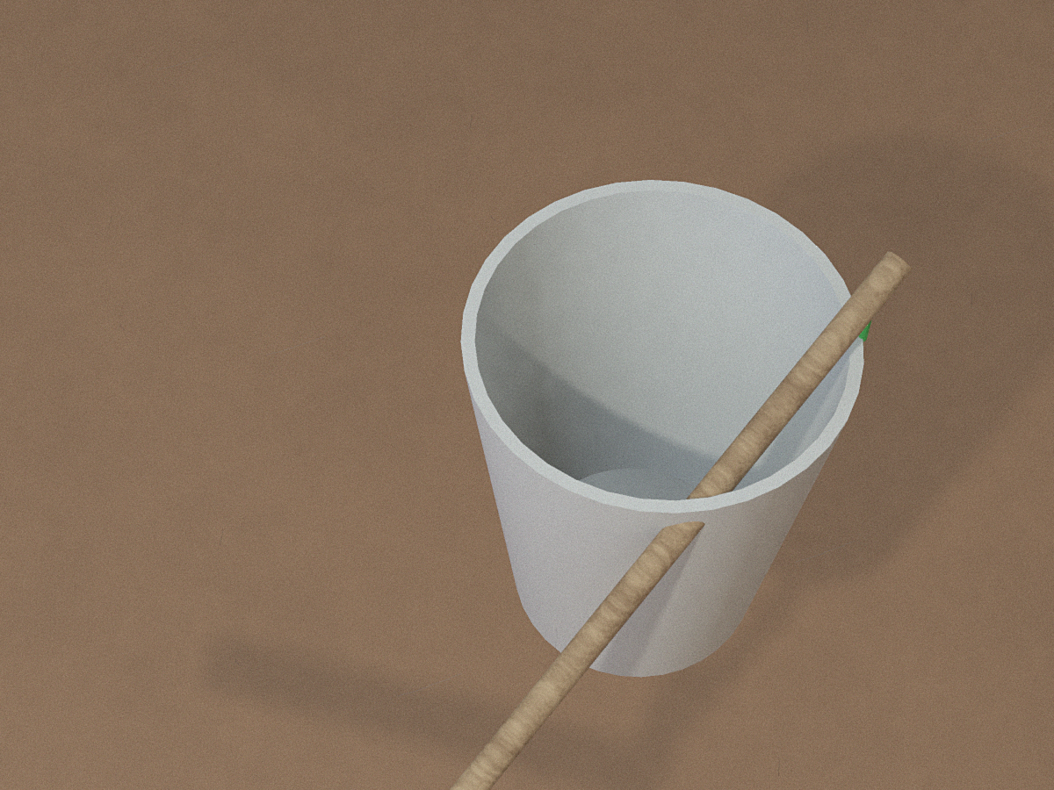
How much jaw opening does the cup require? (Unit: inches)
3.3 inches
